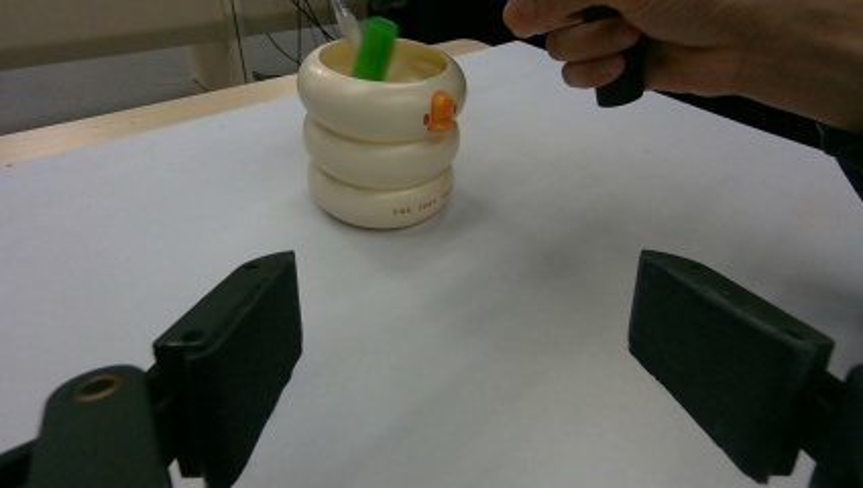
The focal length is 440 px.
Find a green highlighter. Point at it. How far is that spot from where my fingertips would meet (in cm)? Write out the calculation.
Where the fingertips would meet: at (469, 273), depth ≈ 11.4 cm
Green highlighter: at (379, 29), depth ≈ 25.8 cm
Ahead = object depth − fingertip depth = 25.8 − 11.4 = 14.4 cm
Right of the fingertips ≈ -4.0 cm
Down from the fingertips ≈ -13.4 cm
Total distance = √(ahead² + right² + down²) = √(14.4² + (-4.0)² + (-13.4)²) = 20.1 cm
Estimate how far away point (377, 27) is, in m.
0.258
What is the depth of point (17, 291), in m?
0.236
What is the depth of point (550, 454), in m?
0.195
